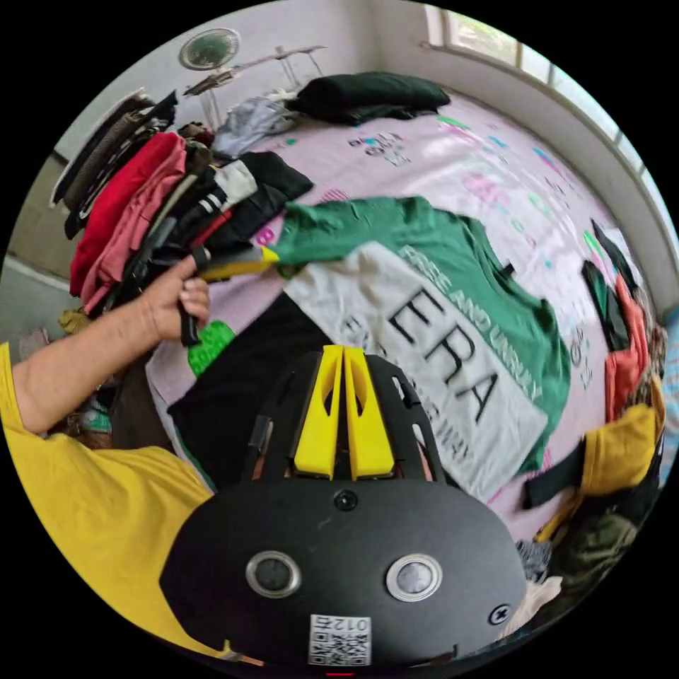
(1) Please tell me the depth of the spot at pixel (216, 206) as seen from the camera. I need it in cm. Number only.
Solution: 36.5
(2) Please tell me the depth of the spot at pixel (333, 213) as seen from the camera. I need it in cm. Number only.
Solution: 43.1
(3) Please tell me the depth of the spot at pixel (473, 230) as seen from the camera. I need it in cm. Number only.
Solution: 36.8
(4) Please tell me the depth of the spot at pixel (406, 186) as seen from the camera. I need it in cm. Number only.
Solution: 42.1
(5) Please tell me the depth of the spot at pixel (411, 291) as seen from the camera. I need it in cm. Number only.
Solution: 36.5
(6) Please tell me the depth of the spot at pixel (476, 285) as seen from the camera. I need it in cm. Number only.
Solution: 35.2
